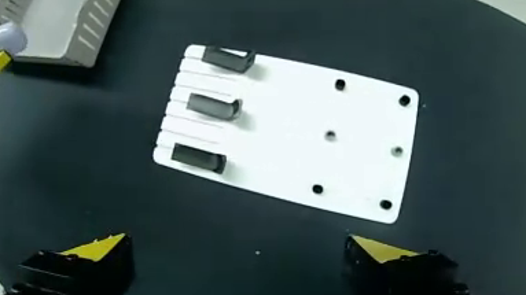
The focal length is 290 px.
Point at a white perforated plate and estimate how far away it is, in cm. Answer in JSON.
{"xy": [320, 146], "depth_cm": 31.3}
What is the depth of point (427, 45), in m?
0.311
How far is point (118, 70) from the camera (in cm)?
39.9
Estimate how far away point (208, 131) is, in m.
0.343
